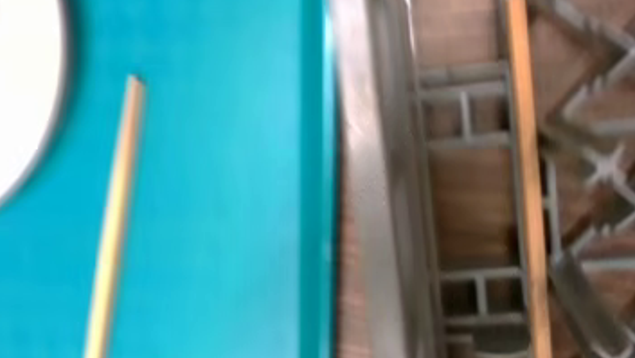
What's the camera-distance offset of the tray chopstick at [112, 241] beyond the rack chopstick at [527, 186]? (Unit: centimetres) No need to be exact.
5 centimetres.
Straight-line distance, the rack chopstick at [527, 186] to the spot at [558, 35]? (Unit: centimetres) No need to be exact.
6 centimetres.
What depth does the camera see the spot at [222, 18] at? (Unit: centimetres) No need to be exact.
24 centimetres.
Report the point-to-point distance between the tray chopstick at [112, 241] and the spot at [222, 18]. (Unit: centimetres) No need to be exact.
11 centimetres.
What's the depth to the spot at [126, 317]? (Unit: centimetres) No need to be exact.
28 centimetres.
